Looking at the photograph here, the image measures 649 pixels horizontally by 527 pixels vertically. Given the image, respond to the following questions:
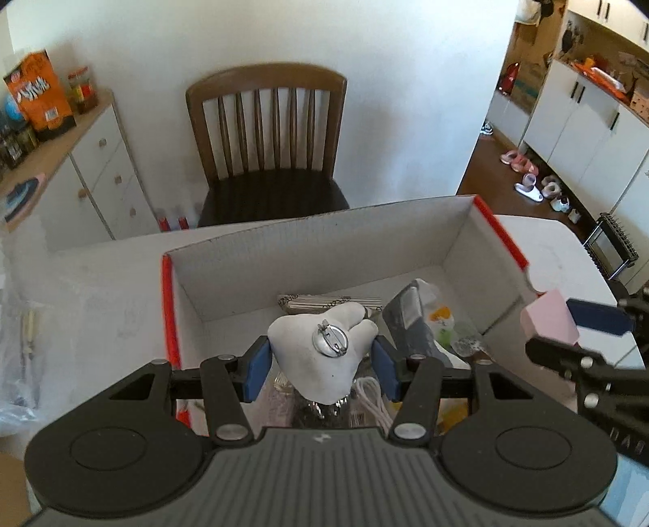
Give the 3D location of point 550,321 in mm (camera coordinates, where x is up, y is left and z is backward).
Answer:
(-32, -144, -149)

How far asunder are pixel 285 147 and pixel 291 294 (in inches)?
30.53

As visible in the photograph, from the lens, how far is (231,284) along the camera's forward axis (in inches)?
9.92

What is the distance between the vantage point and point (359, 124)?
0.938 m

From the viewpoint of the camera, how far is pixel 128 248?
1.113ft

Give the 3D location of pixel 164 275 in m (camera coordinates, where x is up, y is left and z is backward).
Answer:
(-0.004, 0.109, -0.193)

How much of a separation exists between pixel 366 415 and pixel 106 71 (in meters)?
1.029

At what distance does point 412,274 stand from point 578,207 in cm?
218.7

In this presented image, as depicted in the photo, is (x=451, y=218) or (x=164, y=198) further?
(x=164, y=198)

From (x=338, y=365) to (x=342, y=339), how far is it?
0.041 ft

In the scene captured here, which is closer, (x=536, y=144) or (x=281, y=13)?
(x=281, y=13)

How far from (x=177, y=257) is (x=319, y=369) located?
5.43 inches

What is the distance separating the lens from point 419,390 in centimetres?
7.8

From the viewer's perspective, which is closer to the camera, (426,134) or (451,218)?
(451,218)

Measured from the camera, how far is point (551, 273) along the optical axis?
0.354 meters

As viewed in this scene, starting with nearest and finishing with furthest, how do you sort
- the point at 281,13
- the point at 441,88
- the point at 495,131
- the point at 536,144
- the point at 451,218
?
the point at 451,218
the point at 281,13
the point at 441,88
the point at 536,144
the point at 495,131

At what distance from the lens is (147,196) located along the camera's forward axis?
0.991m

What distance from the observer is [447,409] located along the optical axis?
199mm

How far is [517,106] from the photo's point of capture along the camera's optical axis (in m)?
1.879

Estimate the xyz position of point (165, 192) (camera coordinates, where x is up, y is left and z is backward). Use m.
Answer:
(0.287, 0.577, -0.999)

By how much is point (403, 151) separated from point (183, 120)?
0.783 metres

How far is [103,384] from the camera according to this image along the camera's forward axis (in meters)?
0.234

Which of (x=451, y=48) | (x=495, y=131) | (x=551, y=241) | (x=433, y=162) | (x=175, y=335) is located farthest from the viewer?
(x=495, y=131)
